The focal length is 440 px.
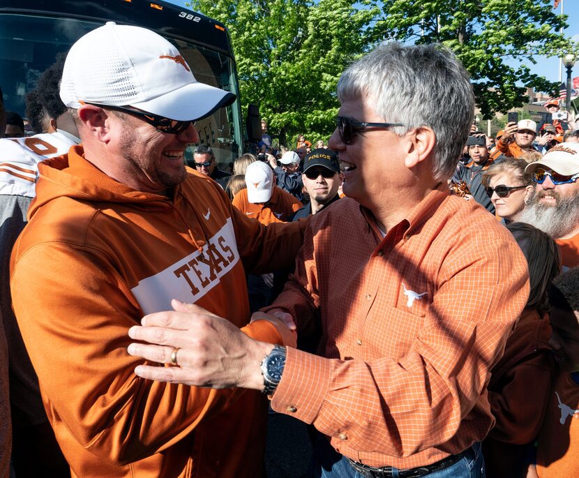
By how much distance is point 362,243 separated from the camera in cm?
170

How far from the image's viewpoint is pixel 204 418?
1262mm

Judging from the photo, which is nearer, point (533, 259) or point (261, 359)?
point (261, 359)

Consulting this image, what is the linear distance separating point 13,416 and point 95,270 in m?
1.26

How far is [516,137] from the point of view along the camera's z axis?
24.8ft

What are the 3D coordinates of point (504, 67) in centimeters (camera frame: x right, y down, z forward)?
(854, -681, 1759)

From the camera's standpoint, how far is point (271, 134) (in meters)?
22.3

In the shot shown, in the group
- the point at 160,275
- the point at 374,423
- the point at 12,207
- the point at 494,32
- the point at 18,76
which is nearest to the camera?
the point at 374,423

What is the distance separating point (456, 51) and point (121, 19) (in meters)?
15.1

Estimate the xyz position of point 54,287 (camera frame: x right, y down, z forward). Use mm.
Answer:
(-601, 125, 1135)

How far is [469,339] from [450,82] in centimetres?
85

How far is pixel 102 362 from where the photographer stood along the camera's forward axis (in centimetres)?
115

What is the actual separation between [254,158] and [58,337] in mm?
4711

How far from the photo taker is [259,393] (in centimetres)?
179

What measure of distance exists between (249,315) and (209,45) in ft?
16.0

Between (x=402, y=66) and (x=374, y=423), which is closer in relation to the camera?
(x=374, y=423)

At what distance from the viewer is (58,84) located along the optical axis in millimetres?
2590

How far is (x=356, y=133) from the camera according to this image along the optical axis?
1.60 metres

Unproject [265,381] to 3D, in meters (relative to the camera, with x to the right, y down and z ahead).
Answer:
(-0.06, 0.37, 1.16)

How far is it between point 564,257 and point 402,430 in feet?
6.93

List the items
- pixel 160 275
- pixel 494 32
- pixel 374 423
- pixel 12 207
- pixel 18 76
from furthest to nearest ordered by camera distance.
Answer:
pixel 494 32 → pixel 18 76 → pixel 12 207 → pixel 160 275 → pixel 374 423

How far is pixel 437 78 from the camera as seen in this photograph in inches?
58.5

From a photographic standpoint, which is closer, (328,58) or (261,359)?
(261,359)
